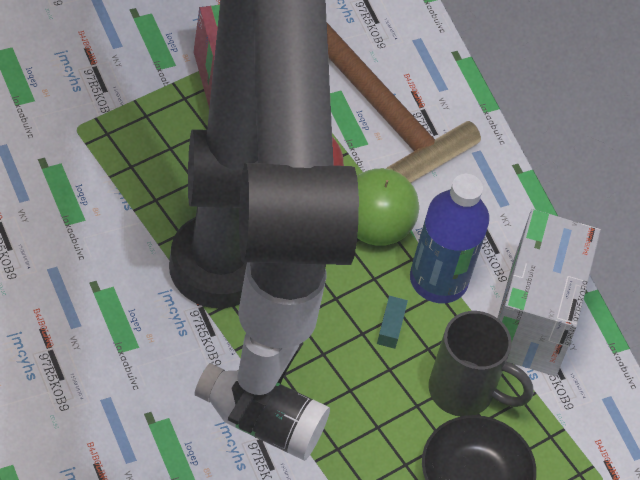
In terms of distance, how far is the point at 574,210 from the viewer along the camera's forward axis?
343.8 cm

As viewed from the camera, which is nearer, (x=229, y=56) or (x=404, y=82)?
(x=229, y=56)

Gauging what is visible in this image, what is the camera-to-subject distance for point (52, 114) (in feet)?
8.131

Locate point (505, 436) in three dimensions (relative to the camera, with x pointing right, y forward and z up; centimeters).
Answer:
(18.1, 231.0, -19.2)

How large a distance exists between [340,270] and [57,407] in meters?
0.330

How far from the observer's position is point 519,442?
90.68 inches

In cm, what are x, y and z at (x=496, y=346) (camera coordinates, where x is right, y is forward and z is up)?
(17.3, 231.9, -10.4)

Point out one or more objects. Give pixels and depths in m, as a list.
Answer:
- mug (474, 366): 2.262 m

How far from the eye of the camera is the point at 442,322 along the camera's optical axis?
94.32 inches

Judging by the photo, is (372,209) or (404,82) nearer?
(372,209)

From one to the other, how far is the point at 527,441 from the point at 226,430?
0.976 feet

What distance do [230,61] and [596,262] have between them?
136.4cm

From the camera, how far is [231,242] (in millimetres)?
2307

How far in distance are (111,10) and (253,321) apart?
825mm

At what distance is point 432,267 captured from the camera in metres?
2.362

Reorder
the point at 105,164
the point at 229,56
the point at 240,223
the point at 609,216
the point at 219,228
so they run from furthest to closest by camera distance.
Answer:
the point at 609,216 > the point at 105,164 > the point at 219,228 > the point at 229,56 > the point at 240,223

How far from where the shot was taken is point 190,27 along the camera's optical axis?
2.565 metres

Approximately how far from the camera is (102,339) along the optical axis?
7.663 ft
